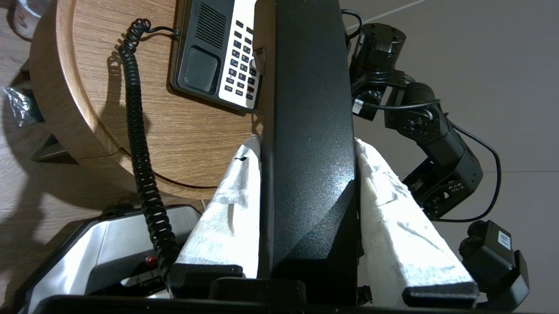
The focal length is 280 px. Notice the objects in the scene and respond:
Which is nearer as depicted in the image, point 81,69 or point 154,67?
point 81,69

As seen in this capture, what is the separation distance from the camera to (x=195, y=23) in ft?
1.286

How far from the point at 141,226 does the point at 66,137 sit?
375 mm

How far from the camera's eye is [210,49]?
41.5 cm

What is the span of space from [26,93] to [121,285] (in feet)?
1.834

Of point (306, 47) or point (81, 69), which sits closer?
point (306, 47)

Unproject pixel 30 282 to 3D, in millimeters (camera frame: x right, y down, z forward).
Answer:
(-523, 254, 586)

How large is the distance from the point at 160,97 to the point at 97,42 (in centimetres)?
9.5

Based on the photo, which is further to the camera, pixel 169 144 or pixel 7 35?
pixel 7 35

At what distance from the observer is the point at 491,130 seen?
71.5 centimetres

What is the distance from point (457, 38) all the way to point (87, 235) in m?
1.042

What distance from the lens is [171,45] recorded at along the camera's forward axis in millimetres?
411

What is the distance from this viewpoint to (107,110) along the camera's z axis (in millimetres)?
344

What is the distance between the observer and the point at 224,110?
48.5 cm

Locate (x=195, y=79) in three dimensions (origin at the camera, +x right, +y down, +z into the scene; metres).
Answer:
(-0.125, -0.120, 0.414)

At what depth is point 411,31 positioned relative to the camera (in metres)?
0.845

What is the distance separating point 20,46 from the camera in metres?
0.748

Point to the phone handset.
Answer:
(305, 131)
